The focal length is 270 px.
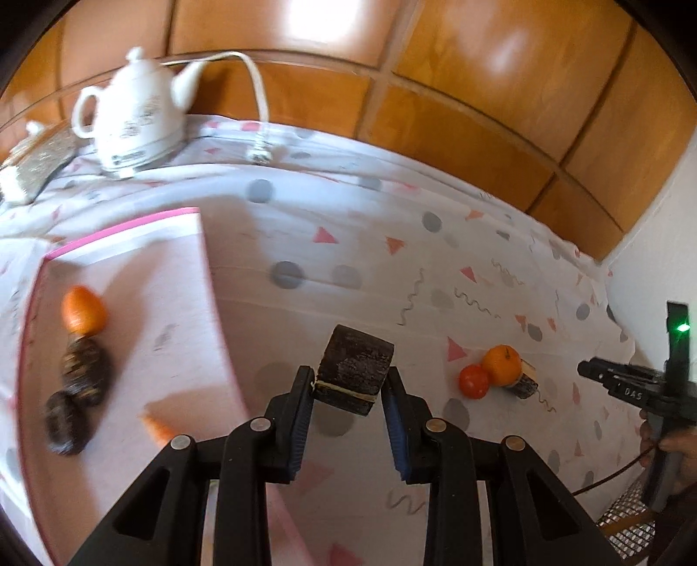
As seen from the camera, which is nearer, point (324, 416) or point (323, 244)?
point (324, 416)

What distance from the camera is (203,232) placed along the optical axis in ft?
0.746

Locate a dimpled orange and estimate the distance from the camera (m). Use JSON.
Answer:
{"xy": [502, 365], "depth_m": 0.205}

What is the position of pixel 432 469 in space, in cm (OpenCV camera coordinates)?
(2.5, 4.7, 6.3)

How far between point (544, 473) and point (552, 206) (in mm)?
609

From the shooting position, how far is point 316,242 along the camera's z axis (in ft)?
0.844

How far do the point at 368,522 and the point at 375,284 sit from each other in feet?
0.657

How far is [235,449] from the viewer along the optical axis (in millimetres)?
63

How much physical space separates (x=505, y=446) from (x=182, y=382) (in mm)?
180

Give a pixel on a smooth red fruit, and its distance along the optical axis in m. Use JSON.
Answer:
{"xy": [473, 381], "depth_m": 0.196}

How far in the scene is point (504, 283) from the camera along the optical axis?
12.86 inches

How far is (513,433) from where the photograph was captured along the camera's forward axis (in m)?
0.195

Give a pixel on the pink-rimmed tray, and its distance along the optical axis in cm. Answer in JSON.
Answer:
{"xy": [178, 276], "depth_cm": 19.1}

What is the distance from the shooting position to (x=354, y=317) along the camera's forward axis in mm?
222

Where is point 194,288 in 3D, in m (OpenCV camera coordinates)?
(-0.121, -0.012, 0.190)

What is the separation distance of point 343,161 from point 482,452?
0.399 metres

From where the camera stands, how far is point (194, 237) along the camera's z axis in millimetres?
215

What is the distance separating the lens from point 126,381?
13.4 cm

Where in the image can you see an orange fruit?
[82, 310]

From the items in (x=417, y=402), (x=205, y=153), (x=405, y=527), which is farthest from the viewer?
(x=205, y=153)

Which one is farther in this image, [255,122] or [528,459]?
[255,122]

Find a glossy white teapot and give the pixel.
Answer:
(135, 118)
